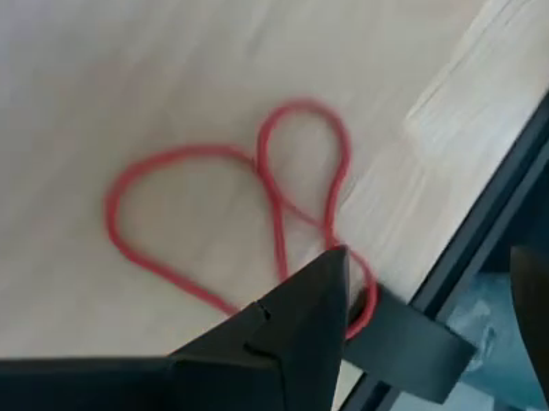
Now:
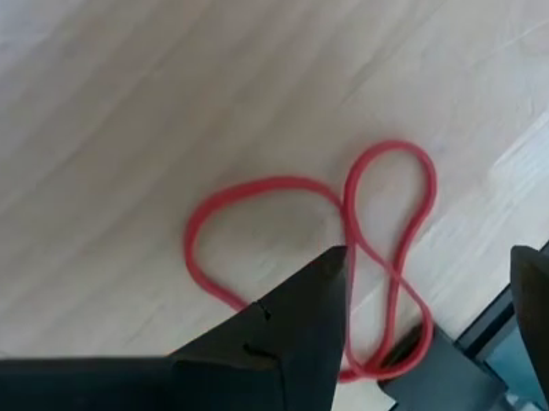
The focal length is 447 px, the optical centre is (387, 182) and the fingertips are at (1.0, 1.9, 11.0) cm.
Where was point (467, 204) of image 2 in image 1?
[388, 157]
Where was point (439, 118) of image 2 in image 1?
[340, 77]
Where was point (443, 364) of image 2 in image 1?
[402, 328]
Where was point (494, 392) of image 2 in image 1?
[460, 353]
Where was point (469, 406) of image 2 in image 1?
[434, 366]
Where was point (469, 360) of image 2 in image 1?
[429, 321]
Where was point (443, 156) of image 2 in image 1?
[352, 112]
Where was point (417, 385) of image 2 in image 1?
[377, 350]
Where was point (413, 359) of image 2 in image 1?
[363, 319]
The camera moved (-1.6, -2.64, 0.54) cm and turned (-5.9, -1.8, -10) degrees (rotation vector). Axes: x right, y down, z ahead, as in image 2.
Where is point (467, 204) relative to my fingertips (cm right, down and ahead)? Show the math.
Same point in image 1: (388, 157)
Lens distortion: small
With the camera's turn undone = (388, 157) rotated by (5.9, 1.8, 10) degrees = (410, 112)
Disparity in y = 112 - 204 = -92 px
Pixels from centre = 112 - 182 = -70 px
Depth = (focal length · move down - pixels from centre · move ahead) / disparity = (447 · (-2.64) - (-70) · 0.54) / (-92) = (-1180.08 - (-37.8)) / (-92) = -1142.28 / (-92) = 12.4 cm
Right of the camera = (x - centre x) · depth / focal length = (467 - 387) · 12.4 / 447 = 2.2 cm
Down from the camera = (y - centre y) · depth / focal length = (204 - 182) · 12.4 / 447 = 0.6 cm
Offset = (right, down, depth) - fingertips = (2.2, 0.6, 12.4) - (1.0, 1.9, 11.0) = (1.2, -1.3, 1.4) cm
If I closed now, would that point be between the fingertips? no
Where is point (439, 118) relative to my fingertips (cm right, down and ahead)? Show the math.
Same point in image 1: (340, 77)
Lens distortion: small
With the camera's turn undone = (340, 77) rotated by (5.9, 1.8, 10) degrees = (376, 22)
Disparity in y = 22 - 118 = -96 px
Pixels from centre = 22 - 182 = -160 px
Depth = (focal length · move down - pixels from centre · move ahead) / disparity = (447 · (-2.64) - (-160) · 0.54) / (-96) = (-1180.08 - (-86.4)) / (-96) = -1093.68 / (-96) = 11.4 cm
Right of the camera = (x - centre x) · depth / focal length = (439 - 387) · 11.4 / 447 = 1.3 cm
Down from the camera = (y - centre y) · depth / focal length = (118 - 182) · 11.4 / 447 = -1.6 cm
Offset = (right, down, depth) - fingertips = (1.3, -1.6, 11.4) - (1.0, 1.9, 11.0) = (0.3, -3.5, 0.4) cm
If I closed now, would that point be between the fingertips? no
